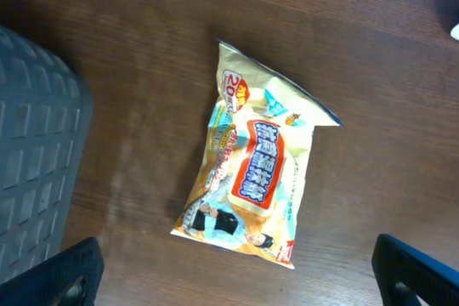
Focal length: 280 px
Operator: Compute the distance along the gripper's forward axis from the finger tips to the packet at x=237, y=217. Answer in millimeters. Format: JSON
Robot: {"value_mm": 149}
